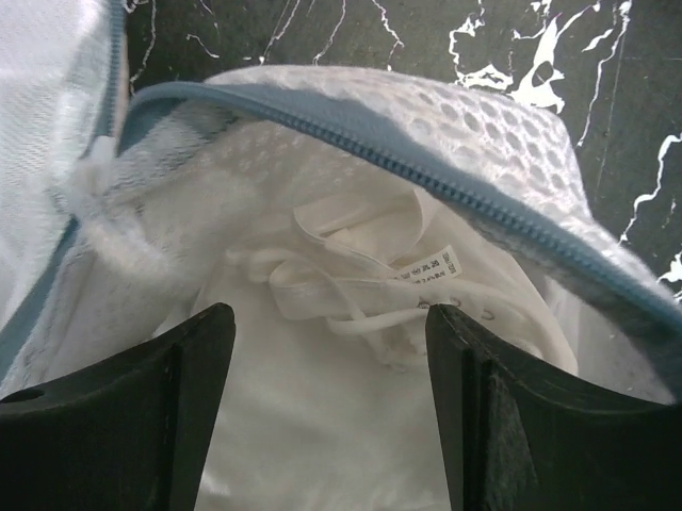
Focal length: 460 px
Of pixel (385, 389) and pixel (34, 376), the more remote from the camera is pixel (385, 389).
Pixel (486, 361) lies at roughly 9.2 centimetres from the camera.
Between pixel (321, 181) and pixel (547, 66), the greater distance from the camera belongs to pixel (547, 66).
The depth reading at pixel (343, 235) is 15.8 centimetres.
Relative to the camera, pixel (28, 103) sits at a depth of 16.0 centimetres.
